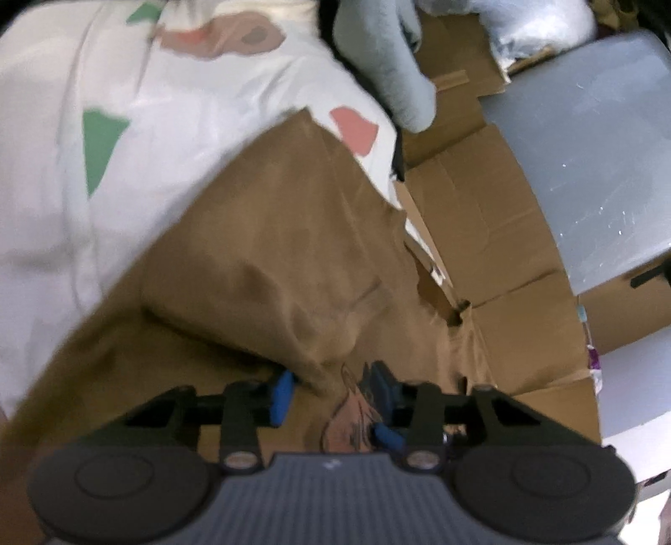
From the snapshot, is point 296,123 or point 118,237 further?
point 296,123

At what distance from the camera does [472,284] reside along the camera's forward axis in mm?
548

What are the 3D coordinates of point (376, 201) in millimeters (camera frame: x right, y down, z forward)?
(52, -110, 343)

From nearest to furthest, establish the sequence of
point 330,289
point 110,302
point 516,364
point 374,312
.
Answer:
point 110,302, point 330,289, point 374,312, point 516,364

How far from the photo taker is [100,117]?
12.4 cm

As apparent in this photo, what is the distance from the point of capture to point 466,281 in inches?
21.78

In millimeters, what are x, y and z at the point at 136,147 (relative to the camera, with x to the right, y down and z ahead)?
(-117, -90, 143)

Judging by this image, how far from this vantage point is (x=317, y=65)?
0.268m

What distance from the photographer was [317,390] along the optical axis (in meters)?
0.193

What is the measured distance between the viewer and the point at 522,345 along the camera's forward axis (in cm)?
51.1

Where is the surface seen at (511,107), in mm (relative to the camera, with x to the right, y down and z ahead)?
(345, -364, 435)

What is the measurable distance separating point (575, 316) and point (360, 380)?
18.69 inches

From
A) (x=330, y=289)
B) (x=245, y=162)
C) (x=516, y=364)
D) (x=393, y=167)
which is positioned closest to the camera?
(x=245, y=162)

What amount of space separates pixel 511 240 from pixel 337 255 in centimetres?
40.1

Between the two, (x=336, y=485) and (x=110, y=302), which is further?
(x=110, y=302)

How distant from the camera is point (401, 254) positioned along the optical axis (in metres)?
0.352

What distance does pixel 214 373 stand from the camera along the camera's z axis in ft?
0.479

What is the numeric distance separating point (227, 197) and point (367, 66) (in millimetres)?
294

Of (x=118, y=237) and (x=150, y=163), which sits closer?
(x=118, y=237)

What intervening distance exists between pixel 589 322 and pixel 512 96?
0.642 metres

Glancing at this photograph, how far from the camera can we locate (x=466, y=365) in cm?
40.1

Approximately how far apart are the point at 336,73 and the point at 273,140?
0.156 metres
